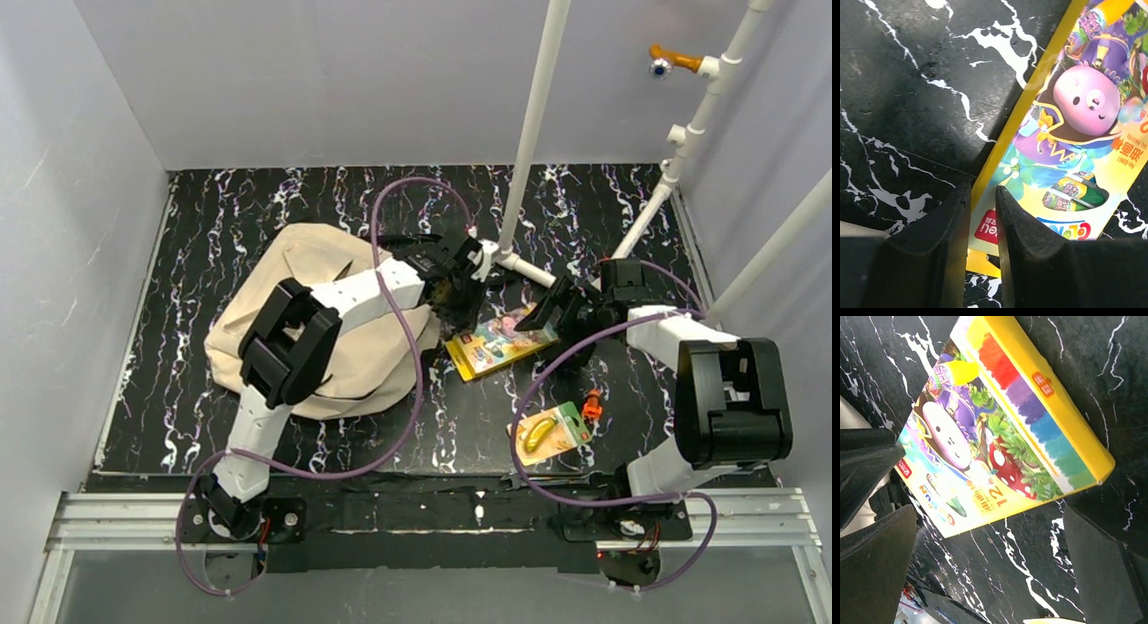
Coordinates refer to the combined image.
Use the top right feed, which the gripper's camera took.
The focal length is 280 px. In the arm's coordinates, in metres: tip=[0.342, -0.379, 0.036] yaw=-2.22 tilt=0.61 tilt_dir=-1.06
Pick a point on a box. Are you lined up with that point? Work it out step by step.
Box: at (1084, 116)
Going straight down, the gripper lands at: (981, 189)
Offset right in the image ≈ 0.055 m
Offset up in the image ≈ 0.038 m
Image right, in the arm's axes = (cos(yaw), sin(yaw)) = (cos(-2.22), sin(-2.22)) = (-0.605, -0.797)
Image up, in the arm's axes = (-sin(yaw), cos(yaw)) = (0.797, -0.605)
Move = offset right · image right + offset up · image up = 0.055 · (-0.605, -0.797) + 0.038 · (0.797, -0.605) = (-0.003, -0.067) m
Target = tip + move = (0.342, -0.379) + (-0.003, -0.067) = (0.339, -0.446) m
Length of the move = √((-0.003)² + (-0.067)²) = 0.067 m
Lined up (within 0.02 m)? 0.067 ≥ 0.02, so no
